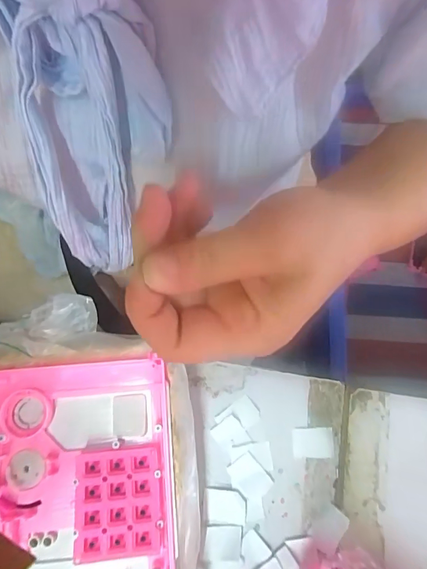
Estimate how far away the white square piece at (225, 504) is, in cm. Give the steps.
Endpoints: (206, 506), (246, 506)
Actual size ≈ 2.8 cm
Size in pixels = 246 - 206 = 40 px
Focal length ≈ 390 px
Distance from the camera = focal length * actual size / size in pixels = 390 * 2.8 / 40 = 27.3 cm
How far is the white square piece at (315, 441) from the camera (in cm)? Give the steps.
Endpoints: (292, 443), (333, 443)
Actual size ≈ 3.1 cm
Size in pixels = 333 - 292 = 41 px
Distance from the camera = focal length * actual size / size in pixels = 390 * 3.1 / 41 = 29.5 cm
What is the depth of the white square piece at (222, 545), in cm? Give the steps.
Endpoints: (204, 543), (241, 543)
Actual size ≈ 2.5 cm
Size in pixels = 241 - 204 = 37 px
Distance from the camera = focal length * actual size / size in pixels = 390 * 2.5 / 37 = 26.4 cm
